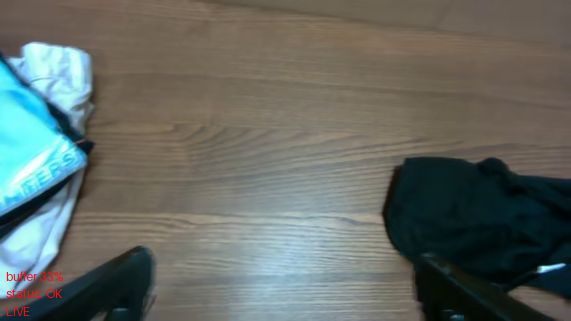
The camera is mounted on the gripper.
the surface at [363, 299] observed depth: 33.0cm
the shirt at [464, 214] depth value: 37.7cm
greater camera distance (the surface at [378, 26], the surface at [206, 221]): the surface at [378, 26]
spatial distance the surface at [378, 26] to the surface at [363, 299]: 47.7cm
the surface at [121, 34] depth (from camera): 44.2cm
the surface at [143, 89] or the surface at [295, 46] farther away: the surface at [295, 46]
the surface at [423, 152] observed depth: 43.6cm
